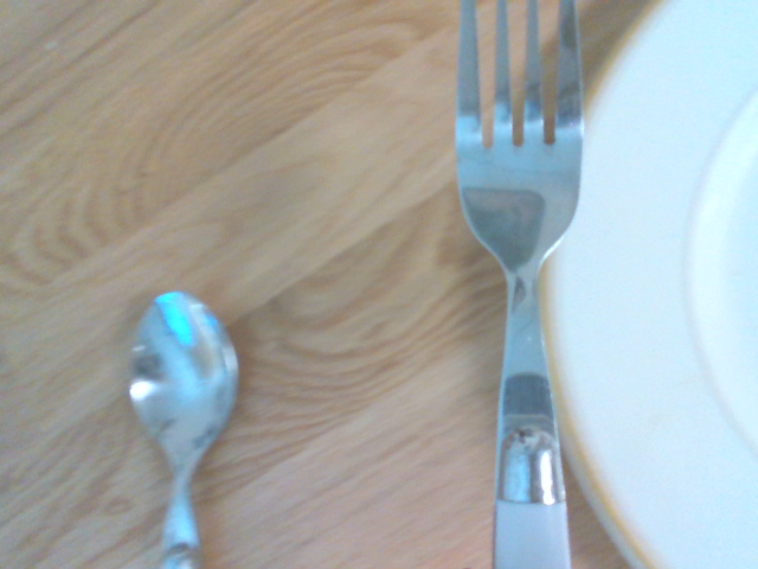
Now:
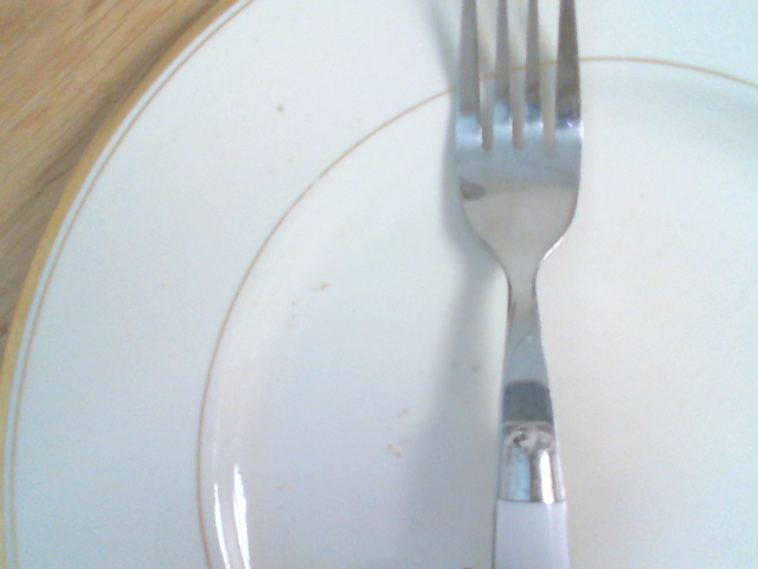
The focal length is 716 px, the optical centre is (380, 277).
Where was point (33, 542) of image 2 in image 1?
[569, 287]
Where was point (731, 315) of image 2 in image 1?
out of view
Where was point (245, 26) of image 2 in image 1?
out of view
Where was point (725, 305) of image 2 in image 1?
out of view
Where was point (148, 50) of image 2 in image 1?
out of view
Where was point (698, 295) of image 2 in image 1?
out of view
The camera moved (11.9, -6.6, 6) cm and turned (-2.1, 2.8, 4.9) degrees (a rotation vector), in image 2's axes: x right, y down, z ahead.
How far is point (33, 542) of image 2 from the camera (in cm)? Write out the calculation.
Same point in image 1: (569, 287)
Lens distortion: small
Corrected for the turn = (569, 287) rotated by (2.1, -2.8, -4.9) degrees = (531, 246)
Disparity in x = 531 - 33 = 498 px
Pixels from centre = 531 - 380 = 151 px
Depth = (focal length * move right - pixels from centre * move ahead) / disparity = (716 * 11.9 - 151 * 6) / 498 = (8520.4 - 906) / 498 = 7614.4 / 498 = 15.3 cm
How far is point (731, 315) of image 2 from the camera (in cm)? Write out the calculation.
Same point in image 1: out of view, so can't triangulate
Depth by eye: about 16.2 cm
